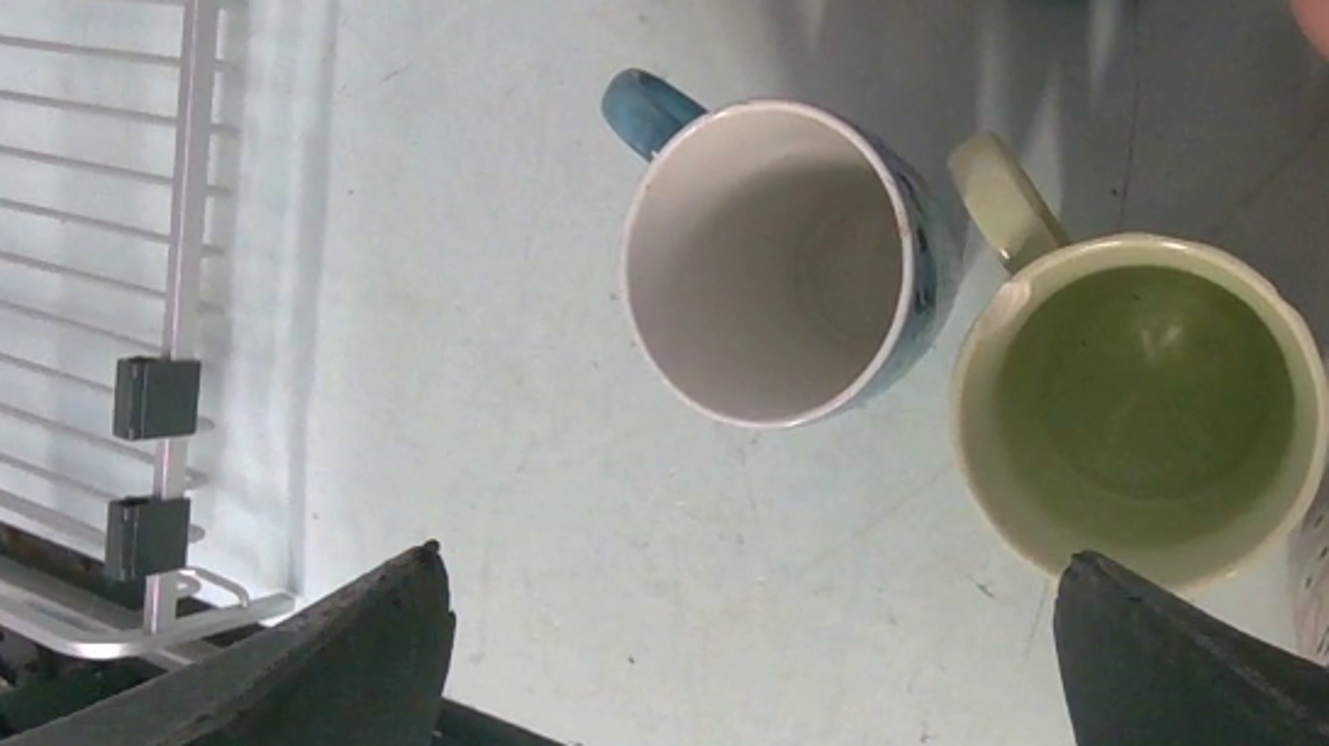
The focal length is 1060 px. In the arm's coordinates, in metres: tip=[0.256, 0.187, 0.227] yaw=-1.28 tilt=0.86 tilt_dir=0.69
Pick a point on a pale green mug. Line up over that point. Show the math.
Pale green mug: at (1144, 405)
Spot straight below the gripper: (969, 459)
Error right in the picture: about 0.035 m
Error up in the picture: about 0.008 m
Picture right, in the arm's axes = (cos(yaw), sin(yaw)) = (cos(-1.28), sin(-1.28)) = (0.287, -0.958)
Picture up, in the arm's axes = (-sin(yaw), cos(yaw)) = (0.958, 0.287)
Move = error right * picture right + error up * picture up = 0.035 * (0.287, -0.958) + 0.008 * (0.958, 0.287) = (0.018, -0.031) m
Goal = tip + move = (0.256, 0.187) + (0.018, -0.031) = (0.274, 0.156) m
Distance to move = sqrt(0.018^2 + (-0.031)^2) = 0.036 m
Lined up to begin with (within 0.02 m)? 0.036 >= 0.02, so no
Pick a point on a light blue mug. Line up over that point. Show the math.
Light blue mug: at (793, 242)
Spot straight below the gripper: (969, 459)
Error right in the picture: about -0.075 m
Error up in the picture: about 0.061 m
Picture right, in the arm's axes = (cos(yaw), sin(yaw)) = (cos(-1.28), sin(-1.28)) = (0.287, -0.958)
Picture up, in the arm's axes = (-sin(yaw), cos(yaw)) = (0.958, 0.287)
Move = error right * picture right + error up * picture up = -0.075 * (0.287, -0.958) + 0.061 * (0.958, 0.287) = (0.037, 0.089) m
Goal = tip + move = (0.256, 0.187) + (0.037, 0.089) = (0.293, 0.276) m
Distance to move = sqrt(0.037^2 + 0.089^2) = 0.096 m
Lined up to begin with (within 0.02 m)? 0.096 >= 0.02, so no
